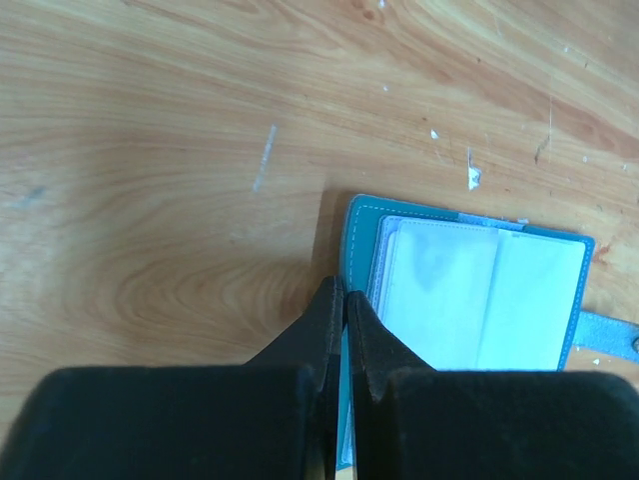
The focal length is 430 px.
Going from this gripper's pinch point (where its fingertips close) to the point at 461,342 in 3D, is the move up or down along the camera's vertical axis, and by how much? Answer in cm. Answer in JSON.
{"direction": "down", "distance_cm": 2.7}

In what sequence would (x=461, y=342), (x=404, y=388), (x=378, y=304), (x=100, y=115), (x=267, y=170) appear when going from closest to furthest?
1. (x=404, y=388)
2. (x=100, y=115)
3. (x=267, y=170)
4. (x=378, y=304)
5. (x=461, y=342)

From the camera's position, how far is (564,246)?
8.40 inches

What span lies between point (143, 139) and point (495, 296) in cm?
16.0

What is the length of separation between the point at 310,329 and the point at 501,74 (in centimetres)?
14.6

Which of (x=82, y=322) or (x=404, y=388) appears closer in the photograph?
(x=404, y=388)

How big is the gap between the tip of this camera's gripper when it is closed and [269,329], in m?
0.03

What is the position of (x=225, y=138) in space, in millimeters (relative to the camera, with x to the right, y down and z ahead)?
(-29, -31, 135)

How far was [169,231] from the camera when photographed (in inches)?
5.23

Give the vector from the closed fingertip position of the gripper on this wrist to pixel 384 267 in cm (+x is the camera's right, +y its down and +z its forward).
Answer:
(1.5, -1.0, 1.4)

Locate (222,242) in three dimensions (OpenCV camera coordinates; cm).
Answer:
(-3.1, 0.1, 14.1)

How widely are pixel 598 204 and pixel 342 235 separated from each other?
0.542ft

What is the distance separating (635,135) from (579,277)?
0.09 meters

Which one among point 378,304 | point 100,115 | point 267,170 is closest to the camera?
point 100,115

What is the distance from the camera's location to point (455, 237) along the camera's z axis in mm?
178

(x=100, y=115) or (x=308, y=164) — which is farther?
(x=308, y=164)

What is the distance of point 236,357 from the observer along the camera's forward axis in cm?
14.9

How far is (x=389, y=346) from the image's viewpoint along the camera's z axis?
9.2 centimetres

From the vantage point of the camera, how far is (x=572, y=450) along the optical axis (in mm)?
31

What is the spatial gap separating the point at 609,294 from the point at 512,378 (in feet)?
0.89

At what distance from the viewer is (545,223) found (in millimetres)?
211

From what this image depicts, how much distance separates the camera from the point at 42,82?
11.4cm

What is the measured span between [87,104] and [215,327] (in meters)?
0.07

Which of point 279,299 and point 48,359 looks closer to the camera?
point 48,359

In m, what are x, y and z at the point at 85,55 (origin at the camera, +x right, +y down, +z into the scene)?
(-0.061, -0.048, 0.116)

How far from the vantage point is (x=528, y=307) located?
210 mm

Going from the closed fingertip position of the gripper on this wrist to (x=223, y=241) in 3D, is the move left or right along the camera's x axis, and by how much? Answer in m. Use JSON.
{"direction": "left", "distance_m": 0.041}
